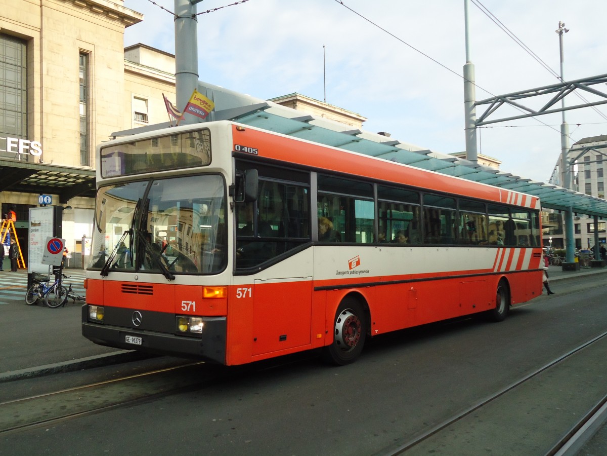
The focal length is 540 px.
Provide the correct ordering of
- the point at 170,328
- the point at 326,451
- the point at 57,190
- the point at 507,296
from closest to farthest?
1. the point at 326,451
2. the point at 170,328
3. the point at 507,296
4. the point at 57,190

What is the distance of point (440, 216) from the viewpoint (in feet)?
33.1

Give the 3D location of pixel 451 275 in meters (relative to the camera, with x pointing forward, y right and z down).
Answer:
(10.29, 2.81, 0.90)

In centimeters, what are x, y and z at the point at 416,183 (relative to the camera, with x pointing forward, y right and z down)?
(945, 197, -77)

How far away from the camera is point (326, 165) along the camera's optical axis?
24.3 ft

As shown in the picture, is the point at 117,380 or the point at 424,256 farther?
the point at 424,256

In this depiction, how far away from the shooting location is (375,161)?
8516mm

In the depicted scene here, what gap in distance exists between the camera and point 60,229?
1500 centimetres

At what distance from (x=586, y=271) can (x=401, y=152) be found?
24.8 m

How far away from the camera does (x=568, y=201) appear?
28469 mm

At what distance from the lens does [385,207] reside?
854 cm

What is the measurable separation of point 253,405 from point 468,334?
6.11m

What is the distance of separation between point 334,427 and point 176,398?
1902 mm

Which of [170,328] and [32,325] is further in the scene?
[32,325]

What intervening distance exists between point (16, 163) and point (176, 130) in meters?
21.5

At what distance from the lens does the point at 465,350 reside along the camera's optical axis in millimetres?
8750

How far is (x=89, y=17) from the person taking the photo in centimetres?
3322

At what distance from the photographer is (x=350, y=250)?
7727 mm

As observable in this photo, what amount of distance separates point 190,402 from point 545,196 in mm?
24012

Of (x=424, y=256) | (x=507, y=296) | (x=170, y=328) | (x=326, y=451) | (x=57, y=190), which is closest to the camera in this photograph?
(x=326, y=451)

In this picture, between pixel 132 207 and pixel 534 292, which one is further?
pixel 534 292

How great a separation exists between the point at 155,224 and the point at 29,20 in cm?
3001

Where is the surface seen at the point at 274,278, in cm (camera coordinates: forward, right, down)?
(638, -34, 59)
